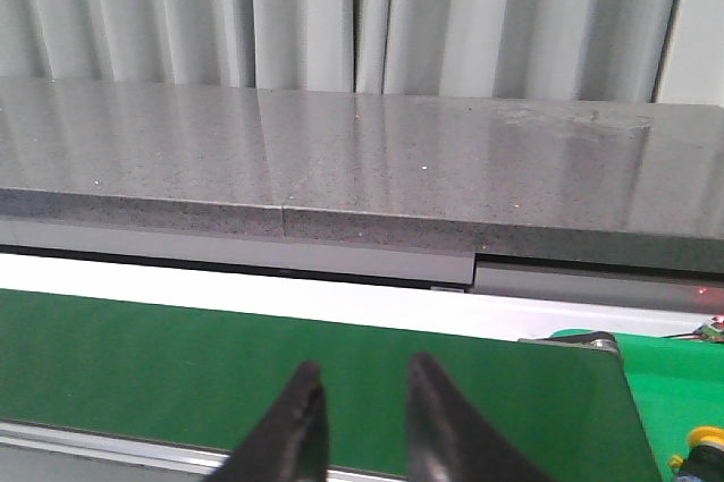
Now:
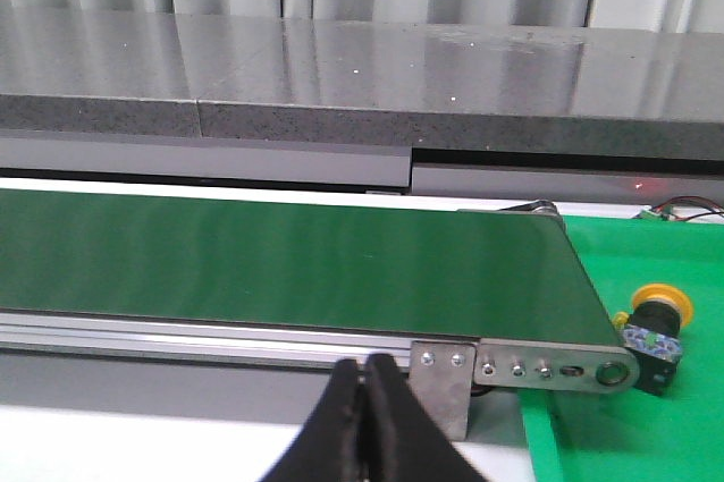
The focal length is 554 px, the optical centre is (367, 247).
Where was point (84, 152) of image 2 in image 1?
[181, 245]
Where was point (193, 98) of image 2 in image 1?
[278, 203]
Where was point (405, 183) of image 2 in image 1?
[469, 281]
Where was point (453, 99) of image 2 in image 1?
[516, 206]
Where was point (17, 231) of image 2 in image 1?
[134, 349]
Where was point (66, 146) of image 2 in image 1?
[166, 239]
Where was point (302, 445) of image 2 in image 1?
on the gripper
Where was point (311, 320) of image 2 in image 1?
[383, 465]
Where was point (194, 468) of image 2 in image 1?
out of view
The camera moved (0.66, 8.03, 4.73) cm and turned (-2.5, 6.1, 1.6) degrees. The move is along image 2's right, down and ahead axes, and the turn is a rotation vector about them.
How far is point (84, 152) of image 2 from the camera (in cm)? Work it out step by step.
Same point in image 1: (181, 245)
Lens distortion: small
Without the rotation = (181, 245) rotated by (2.5, -6.1, -1.6) degrees = (112, 226)
Disparity in y = 226 - 152 = 74 px
Pixels from centre = 226 - 247 = -21 px
Depth = (focal length * move down - pixels from centre * move ahead) / disparity = (554 * 8.03 - (-21) * 4.73) / 74 = (4448.62 - (-99.33)) / 74 = 4547.95 / 74 = 61.5 cm
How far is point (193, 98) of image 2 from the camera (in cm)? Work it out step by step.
Same point in image 1: (278, 203)
Lens distortion: small
Without the rotation = (278, 203) rotated by (2.5, -6.1, -1.6) degrees = (214, 181)
Disparity in y = 181 - 98 = 83 px
Pixels from centre = 181 - 247 = -66 px
Depth = (focal length * move down - pixels from centre * move ahead) / disparity = (554 * 8.03 - (-66) * 4.73) / 83 = (4448.62 - (-312.18)) / 83 = 4760.8 / 83 = 57.4 cm
